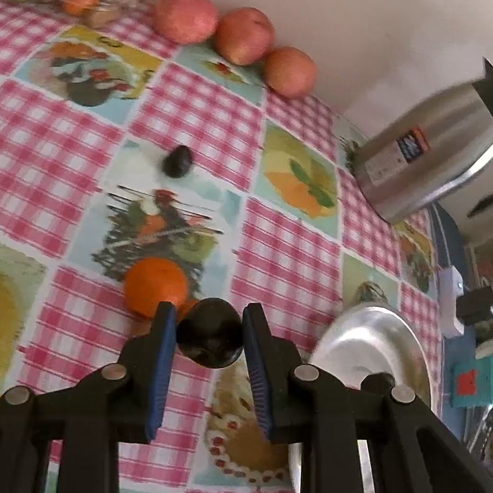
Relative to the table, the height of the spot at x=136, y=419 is 129 mm.
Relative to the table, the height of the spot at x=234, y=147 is 0 mm.
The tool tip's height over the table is 89 mm.
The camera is 207 mm above the table.
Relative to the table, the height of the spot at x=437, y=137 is 130 mm.
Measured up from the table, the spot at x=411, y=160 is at 84 mm.
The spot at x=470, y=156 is 153 mm above the table.
